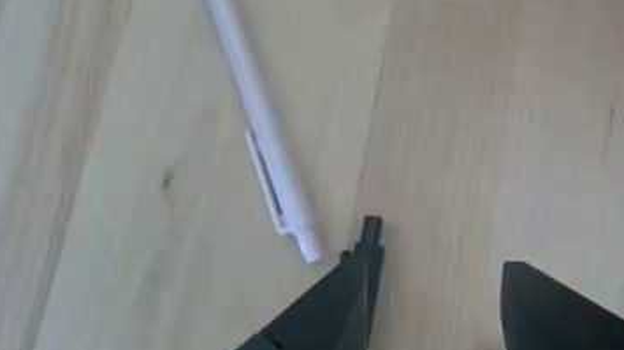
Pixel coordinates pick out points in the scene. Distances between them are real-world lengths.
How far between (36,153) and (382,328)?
5.18 inches

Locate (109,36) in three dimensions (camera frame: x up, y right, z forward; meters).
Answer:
(0.049, -0.071, 0.215)

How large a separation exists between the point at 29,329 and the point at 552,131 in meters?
0.18

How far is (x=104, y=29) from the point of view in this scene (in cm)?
21.6

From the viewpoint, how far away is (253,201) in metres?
0.19

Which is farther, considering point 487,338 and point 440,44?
point 440,44

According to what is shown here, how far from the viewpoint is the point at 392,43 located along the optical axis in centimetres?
20.2

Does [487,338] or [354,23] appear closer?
[487,338]

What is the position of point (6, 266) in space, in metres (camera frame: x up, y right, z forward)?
(-0.030, -0.099, 0.198)

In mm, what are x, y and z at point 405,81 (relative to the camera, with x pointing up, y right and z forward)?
(32, 33, 198)

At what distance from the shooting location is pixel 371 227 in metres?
0.18

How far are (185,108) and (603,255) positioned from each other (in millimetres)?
150

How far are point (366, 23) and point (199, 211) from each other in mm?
88

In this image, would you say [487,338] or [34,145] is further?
[34,145]

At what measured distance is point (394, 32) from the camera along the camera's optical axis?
0.20 m

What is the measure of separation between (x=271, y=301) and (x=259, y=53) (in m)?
0.09

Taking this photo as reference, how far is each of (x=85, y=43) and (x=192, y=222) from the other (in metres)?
0.08

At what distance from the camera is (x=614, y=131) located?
18.5 centimetres

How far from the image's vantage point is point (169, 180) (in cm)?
19.9

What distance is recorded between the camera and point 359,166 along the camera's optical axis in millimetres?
193

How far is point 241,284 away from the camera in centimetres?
18.7
